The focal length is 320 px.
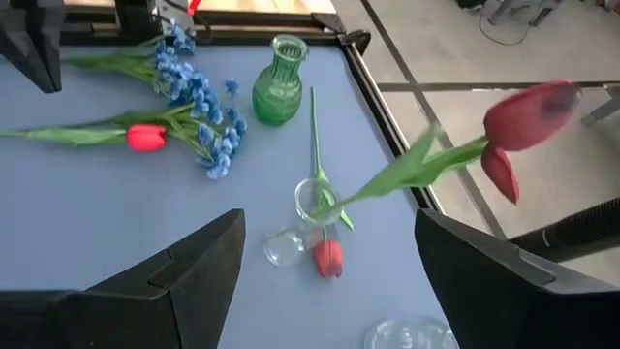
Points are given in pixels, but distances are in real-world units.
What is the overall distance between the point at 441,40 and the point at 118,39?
8.357 ft

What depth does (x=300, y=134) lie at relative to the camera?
507 mm

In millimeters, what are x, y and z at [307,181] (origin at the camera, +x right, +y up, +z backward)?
(-1, -10, -298)

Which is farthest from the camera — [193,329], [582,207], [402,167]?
[582,207]

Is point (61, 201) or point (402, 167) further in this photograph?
point (61, 201)

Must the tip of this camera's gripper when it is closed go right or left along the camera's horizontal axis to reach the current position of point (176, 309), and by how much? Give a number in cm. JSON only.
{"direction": "left", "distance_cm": 3.6}

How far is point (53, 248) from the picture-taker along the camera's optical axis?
0.336 m

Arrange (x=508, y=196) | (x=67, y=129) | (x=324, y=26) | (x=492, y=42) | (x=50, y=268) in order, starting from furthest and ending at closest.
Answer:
(x=492, y=42)
(x=324, y=26)
(x=67, y=129)
(x=50, y=268)
(x=508, y=196)

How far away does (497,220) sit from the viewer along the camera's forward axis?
1.669 m

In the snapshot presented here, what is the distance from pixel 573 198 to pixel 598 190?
260mm

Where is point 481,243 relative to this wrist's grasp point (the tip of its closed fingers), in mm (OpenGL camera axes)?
(32, 1, 32)

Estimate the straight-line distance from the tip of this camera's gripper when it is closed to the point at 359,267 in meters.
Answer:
0.335

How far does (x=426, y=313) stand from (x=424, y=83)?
1986 millimetres

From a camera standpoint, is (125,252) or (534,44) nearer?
(125,252)

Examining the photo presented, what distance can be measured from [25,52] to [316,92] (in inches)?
15.51

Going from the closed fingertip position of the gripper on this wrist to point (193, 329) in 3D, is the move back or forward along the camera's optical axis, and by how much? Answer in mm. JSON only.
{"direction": "back", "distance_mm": 41}

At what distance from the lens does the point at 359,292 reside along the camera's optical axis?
403mm

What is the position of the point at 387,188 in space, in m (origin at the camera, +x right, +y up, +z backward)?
(0.061, -0.013, -0.247)

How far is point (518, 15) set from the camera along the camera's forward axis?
3083 millimetres

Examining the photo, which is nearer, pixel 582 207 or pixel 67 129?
pixel 67 129

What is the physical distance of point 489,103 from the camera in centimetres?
221.6

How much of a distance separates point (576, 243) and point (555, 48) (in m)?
2.712

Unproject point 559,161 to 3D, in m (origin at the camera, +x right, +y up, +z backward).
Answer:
(1.673, 0.066, -2.076)

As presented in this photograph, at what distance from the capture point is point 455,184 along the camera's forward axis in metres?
1.727

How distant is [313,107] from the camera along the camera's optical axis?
543 millimetres

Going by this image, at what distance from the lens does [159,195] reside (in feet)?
1.299

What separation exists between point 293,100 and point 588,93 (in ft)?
10.829
